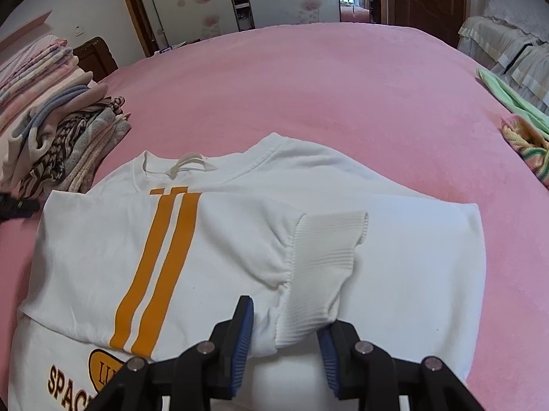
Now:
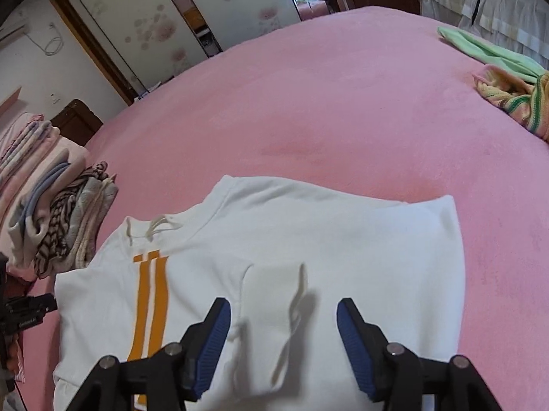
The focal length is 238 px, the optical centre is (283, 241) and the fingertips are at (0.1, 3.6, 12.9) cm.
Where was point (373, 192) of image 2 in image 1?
[410, 185]
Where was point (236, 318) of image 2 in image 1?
[287, 263]
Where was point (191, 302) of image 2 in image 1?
[227, 242]
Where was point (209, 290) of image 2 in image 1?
[252, 233]
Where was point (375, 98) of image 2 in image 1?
[413, 109]
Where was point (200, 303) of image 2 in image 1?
[239, 243]
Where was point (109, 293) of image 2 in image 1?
[110, 225]
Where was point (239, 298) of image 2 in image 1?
[291, 244]
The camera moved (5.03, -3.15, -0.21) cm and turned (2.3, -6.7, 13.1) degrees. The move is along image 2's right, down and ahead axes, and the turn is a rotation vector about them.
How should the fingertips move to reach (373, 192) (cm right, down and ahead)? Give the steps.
Match in image 1: (410, 185)
Lens distortion: too large to triangulate
Depth by eye ≈ 17.6 cm
Right of the camera ≈ 7.2 cm
Down from the camera ≈ -3.8 cm
Offset = (right, down, depth) - fingertips = (7.2, -3.8, 17.6) - (0.1, 3.6, 12.9) = (7.1, -7.4, 4.7) cm
Would the fingertips close on that exact spot? no
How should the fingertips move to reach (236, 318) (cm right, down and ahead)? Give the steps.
Match in image 1: (287, 263)
Lens distortion: small
With the camera's turn undone = (287, 263) rotated by (-2.3, 6.7, -13.1) degrees = (321, 268)
Disparity in x = 321 - 236 = 85 px
Pixels from centre = 321 - 283 = 38 px
Depth = (focal length × move right - pixels from centre × move ahead) / disparity = (238 × 5.03 - 38 × (-0.21)) / 85 = (1197.14 - (-7.98)) / 85 = 1205.12 / 85 = 14.2 cm
Right of the camera ≈ -2.9 cm
Down from the camera ≈ 4.9 cm
Offset = (right, down, depth) - fingertips = (-2.9, 4.9, 14.2) - (0.1, 3.6, 12.9) = (-3.0, 1.3, 1.3) cm
Would the fingertips close on that exact spot? maybe
